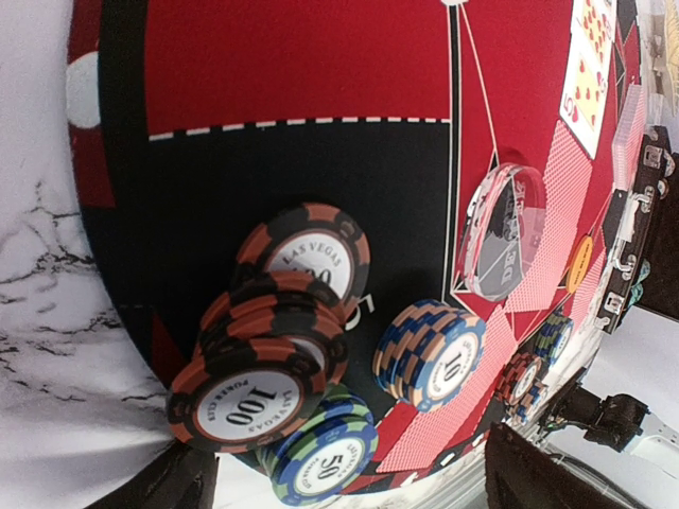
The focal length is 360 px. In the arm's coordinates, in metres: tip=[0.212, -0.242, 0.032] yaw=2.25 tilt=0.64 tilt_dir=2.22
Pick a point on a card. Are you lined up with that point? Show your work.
Card: pixel (586, 84)
Where the gripper would land if lowered straight down: (336, 434)
Gap right in the picture: about 0.201 m
Gap up in the picture: about 0.111 m
Picture right, in the arm's axes = (cos(yaw), sin(yaw)) = (cos(2.25), sin(2.25)) = (-0.628, 0.778)
Picture up, in the arm's axes = (-sin(yaw), cos(yaw)) = (-0.778, -0.628)
Move = gap right * picture right + gap up * picture up = 0.201 * (-0.628, 0.778) + 0.111 * (-0.778, -0.628) = (-0.213, 0.087) m
Goal = tip + move = (0.212, -0.242) + (-0.213, 0.087) = (-0.001, -0.155) m
Length of the move = sqrt((-0.213)^2 + 0.087^2) = 0.230 m
Lined up (within 0.02 m)? 0.230 >= 0.02, so no
